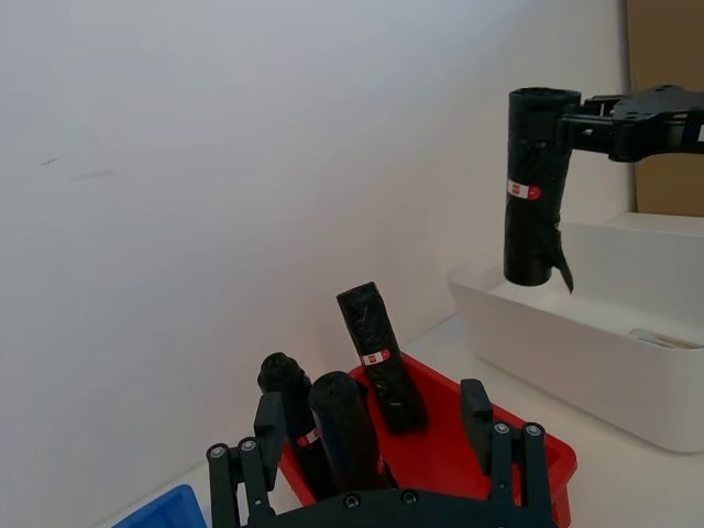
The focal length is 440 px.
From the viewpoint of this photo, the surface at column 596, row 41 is 712 millimeters away.
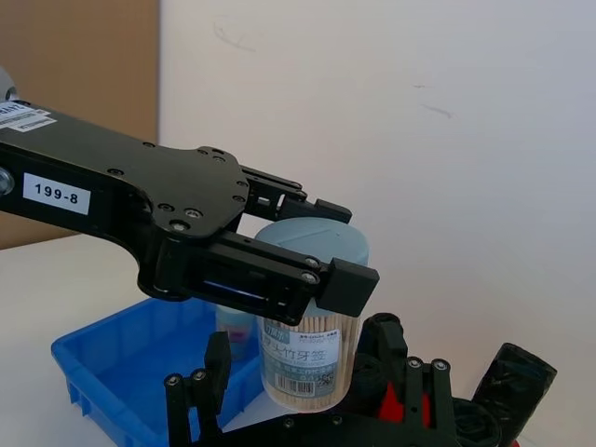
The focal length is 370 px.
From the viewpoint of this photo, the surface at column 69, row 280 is 584 millimeters away.
